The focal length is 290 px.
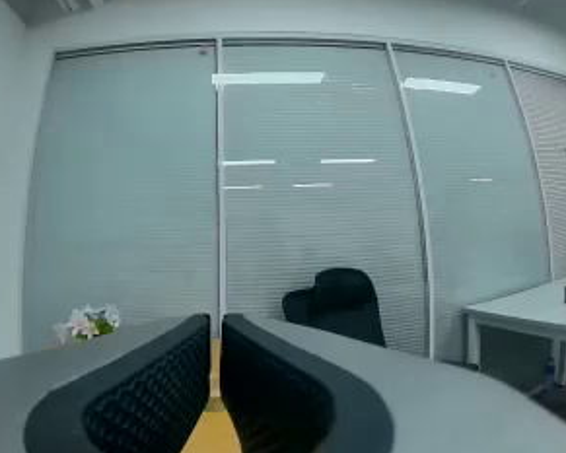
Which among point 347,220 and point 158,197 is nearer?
point 158,197

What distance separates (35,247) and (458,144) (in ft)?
7.97

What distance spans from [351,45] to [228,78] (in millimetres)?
796

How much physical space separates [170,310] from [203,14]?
1650mm

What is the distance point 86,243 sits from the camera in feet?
4.06

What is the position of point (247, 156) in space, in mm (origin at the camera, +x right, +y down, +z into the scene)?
(-169, -344, 1419)

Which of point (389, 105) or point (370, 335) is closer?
point (370, 335)

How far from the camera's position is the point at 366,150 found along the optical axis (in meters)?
1.55

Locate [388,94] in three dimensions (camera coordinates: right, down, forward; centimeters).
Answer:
(64.0, -74.7, 160.4)

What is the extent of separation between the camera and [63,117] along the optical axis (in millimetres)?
1227

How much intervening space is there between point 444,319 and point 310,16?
191.4cm

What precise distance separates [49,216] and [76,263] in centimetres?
28.5

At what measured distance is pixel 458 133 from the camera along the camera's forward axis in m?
1.68

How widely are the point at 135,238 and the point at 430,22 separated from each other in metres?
2.35

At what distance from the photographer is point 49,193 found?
1.20 metres

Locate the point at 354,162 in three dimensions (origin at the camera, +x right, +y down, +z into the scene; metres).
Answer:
(0.384, -0.327, 1.530)

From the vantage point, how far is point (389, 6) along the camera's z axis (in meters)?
1.66

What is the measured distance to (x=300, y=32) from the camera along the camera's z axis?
1.50 m

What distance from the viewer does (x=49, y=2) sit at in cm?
117.8

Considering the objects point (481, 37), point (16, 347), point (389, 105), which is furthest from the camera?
point (481, 37)

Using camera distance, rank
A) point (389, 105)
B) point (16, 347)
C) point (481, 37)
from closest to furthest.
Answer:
point (16, 347)
point (389, 105)
point (481, 37)

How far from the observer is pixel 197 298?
1338mm
